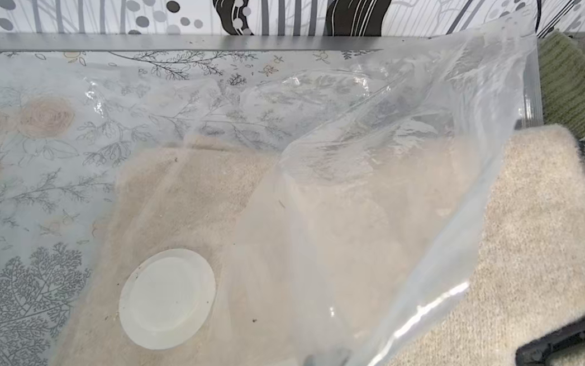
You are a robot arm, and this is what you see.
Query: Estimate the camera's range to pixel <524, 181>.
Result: Close to 20.7 cm.
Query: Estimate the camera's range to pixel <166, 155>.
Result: Close to 32.0 cm.
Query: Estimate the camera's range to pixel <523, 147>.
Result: Close to 21.4 cm.
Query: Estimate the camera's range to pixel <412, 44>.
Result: Close to 44.7 cm.
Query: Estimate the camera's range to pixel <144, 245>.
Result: Close to 28.5 cm.
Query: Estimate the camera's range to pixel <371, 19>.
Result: Close to 42.8 cm.
